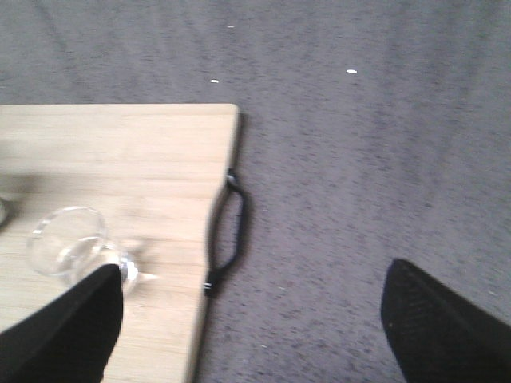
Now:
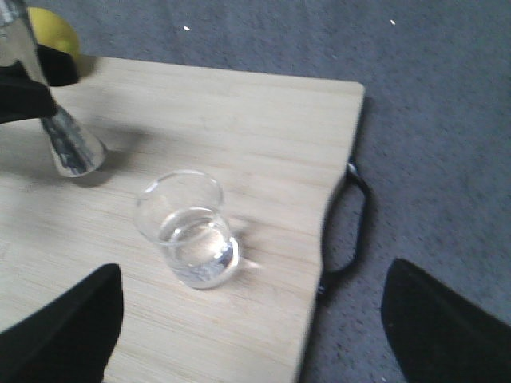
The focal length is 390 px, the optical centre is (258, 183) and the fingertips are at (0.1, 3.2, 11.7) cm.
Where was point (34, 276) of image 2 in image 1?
out of view
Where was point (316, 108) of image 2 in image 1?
[197, 130]
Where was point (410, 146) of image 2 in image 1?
[279, 152]
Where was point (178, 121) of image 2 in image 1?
[72, 158]
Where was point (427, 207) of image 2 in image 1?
[293, 200]
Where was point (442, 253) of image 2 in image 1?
[305, 236]
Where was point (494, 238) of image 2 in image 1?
[343, 217]
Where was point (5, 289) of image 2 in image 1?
out of view
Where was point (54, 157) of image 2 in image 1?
out of view
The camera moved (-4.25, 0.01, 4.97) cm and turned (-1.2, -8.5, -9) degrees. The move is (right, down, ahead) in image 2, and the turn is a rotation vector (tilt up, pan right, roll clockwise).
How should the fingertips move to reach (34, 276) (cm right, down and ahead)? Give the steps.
Match in image 1: out of view, so can't triangulate
Depth ~ 26.2 cm
Right of the camera ~ -14.9 cm
Down from the camera ~ 6.2 cm
Offset = (right, down, depth) - fingertips = (-14.9, 6.2, 26.2) - (0.1, 3.2, 11.7) = (-15.0, 3.0, 14.5) cm
Between the fingers? no
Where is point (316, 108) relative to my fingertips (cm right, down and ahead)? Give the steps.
Match in image 1: (197, 130)
Lens distortion: small
With the camera's turn undone = (197, 130) rotated by (1.2, 8.5, 9) degrees = (265, 118)
Disparity in x = 265 - 316 = -51 px
Pixels from centre = 265 - 258 = 7 px
Depth = (focal length * move right - pixels from centre * move ahead) / disparity = (390 * (-4.25) - 7 * 4.97) / (-51) = (-1657.5 - 34.79) / (-51) = -1692.29 / (-51) = 33.2 cm
Right of the camera = (x - centre x) * depth / focal length = (316 - 258) * 33.2 / 390 = 4.9 cm
Down from the camera = (y - centre y) * depth / focal length = (108 - 183) * 33.2 / 390 = -6.4 cm
Offset = (right, down, depth) - fingertips = (4.9, -6.4, 33.2) - (0.1, 3.2, 11.7) = (4.8, -9.6, 21.5) cm
Between the fingers? no
